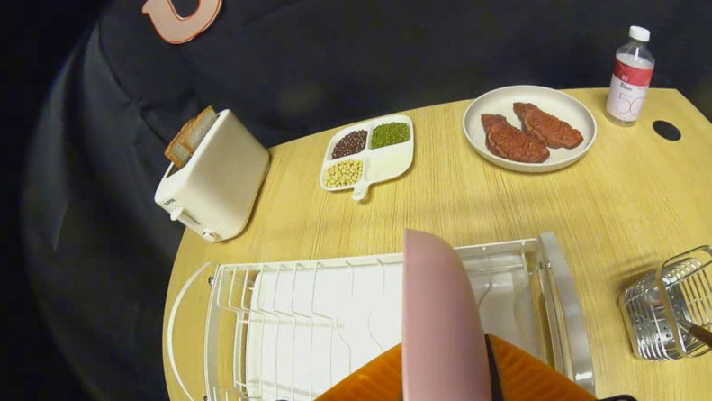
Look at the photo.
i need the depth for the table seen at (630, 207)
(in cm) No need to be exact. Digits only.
23
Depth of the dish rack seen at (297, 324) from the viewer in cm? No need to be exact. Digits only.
32
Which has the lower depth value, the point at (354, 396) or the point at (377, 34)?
point at (354, 396)
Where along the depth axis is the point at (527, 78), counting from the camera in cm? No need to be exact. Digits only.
45
